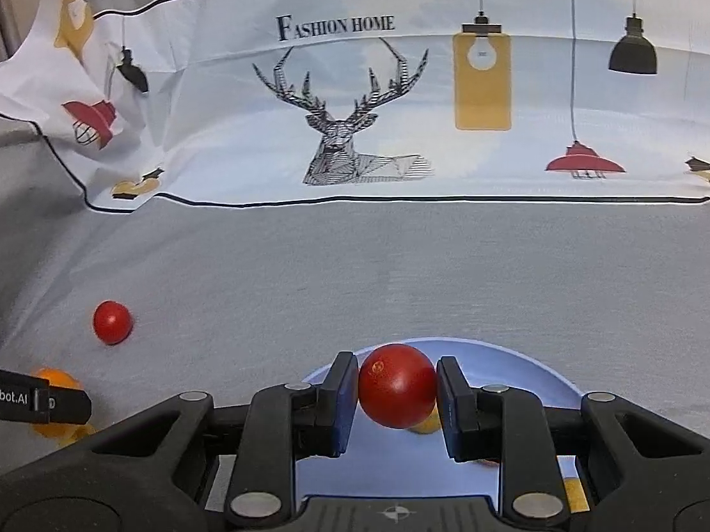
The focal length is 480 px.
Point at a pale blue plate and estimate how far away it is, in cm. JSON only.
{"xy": [382, 461], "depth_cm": 24.6}
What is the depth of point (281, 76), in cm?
50.8
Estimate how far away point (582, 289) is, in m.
0.331
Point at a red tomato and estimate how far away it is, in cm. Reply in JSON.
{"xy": [396, 375], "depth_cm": 12.9}
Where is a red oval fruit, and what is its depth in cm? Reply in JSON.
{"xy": [112, 320], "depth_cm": 30.8}
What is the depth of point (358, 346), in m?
0.311
